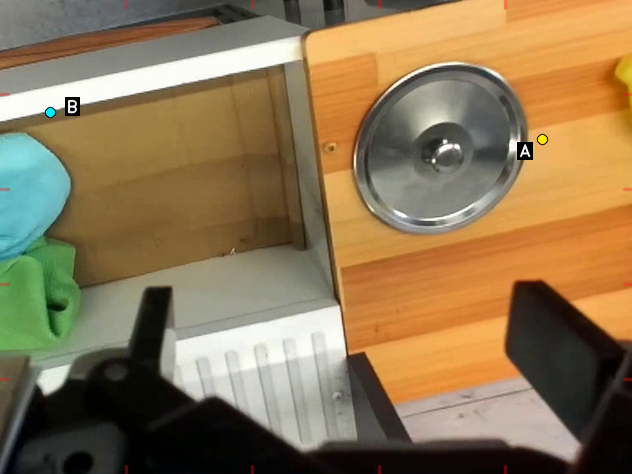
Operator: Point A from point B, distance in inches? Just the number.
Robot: 11.8
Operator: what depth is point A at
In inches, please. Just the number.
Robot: 14.6
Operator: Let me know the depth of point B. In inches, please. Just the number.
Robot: 15.0
